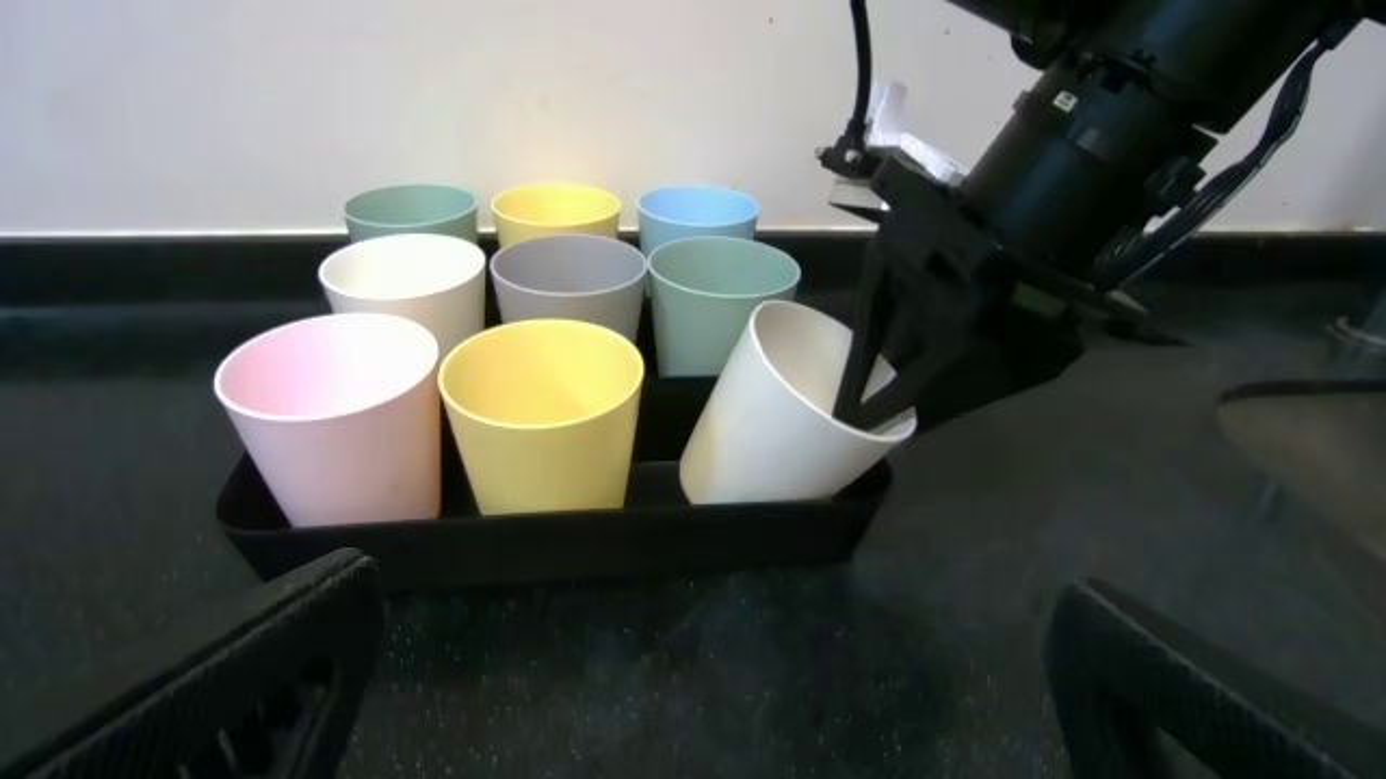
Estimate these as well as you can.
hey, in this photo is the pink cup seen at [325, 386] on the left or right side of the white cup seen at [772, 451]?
left
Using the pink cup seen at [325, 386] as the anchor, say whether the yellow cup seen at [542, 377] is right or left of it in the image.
right
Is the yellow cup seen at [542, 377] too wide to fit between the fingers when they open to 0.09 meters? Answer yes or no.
No.
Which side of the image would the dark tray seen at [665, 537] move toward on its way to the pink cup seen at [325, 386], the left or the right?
left
